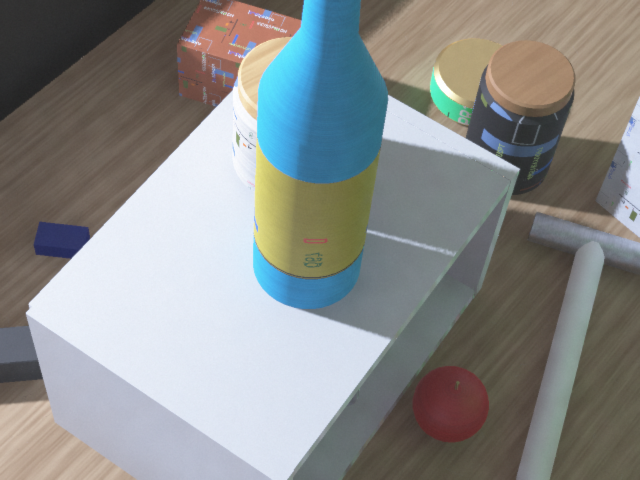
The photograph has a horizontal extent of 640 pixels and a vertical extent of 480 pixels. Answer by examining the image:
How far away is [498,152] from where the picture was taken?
1109 millimetres

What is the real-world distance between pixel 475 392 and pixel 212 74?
0.380m

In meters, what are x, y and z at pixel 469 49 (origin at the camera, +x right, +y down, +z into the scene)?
(0.140, -0.178, 1.207)

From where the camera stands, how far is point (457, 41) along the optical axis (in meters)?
1.214

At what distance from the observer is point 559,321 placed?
107.4 cm

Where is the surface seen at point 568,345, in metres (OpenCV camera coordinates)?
(0.203, 0.086, 1.053)

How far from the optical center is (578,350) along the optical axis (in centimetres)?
105.6

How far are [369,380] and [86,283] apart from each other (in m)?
0.265

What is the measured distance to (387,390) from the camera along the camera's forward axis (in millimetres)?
1035

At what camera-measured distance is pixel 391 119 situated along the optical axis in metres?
0.979

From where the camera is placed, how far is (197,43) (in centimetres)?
114.1

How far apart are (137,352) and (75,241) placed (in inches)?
10.07

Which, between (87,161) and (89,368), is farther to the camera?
(87,161)

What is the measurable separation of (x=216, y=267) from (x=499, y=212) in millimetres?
233

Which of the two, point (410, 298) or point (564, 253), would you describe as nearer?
point (410, 298)

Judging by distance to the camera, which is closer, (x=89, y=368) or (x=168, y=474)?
(x=89, y=368)

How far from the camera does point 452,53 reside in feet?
3.947
